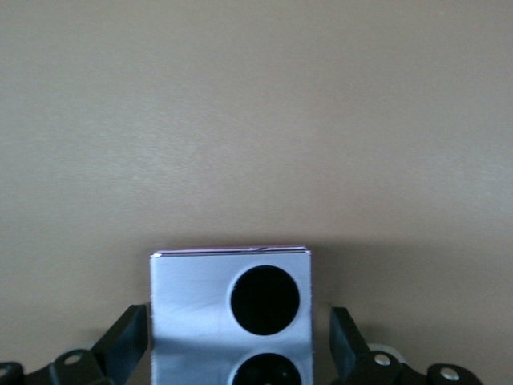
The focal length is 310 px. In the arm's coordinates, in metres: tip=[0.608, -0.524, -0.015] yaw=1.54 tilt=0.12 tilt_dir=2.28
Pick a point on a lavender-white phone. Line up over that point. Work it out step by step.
Lavender-white phone: pixel (229, 317)
Going straight down, the gripper lands at: (239, 313)
Offset right in the image ≈ -0.005 m
Offset up in the image ≈ 0.011 m
Image right, in the arm's axes = (cos(yaw), sin(yaw)) = (cos(1.54), sin(1.54)) = (0.031, 1.000)
Image up, in the arm's axes = (-sin(yaw), cos(yaw)) = (-1.000, 0.031)
Move = offset right × image right + offset up × image up = -0.005 × (0.031, 1.000) + 0.011 × (-1.000, 0.031) = (-0.011, -0.005) m
Target = tip + move = (0.608, -0.524) + (-0.011, -0.005) = (0.597, -0.529) m
Length of the move = √((-0.011)² + (-0.005)²) = 0.012 m
Lined up to begin with (within 0.02 m)? 0.012 < 0.02, so yes
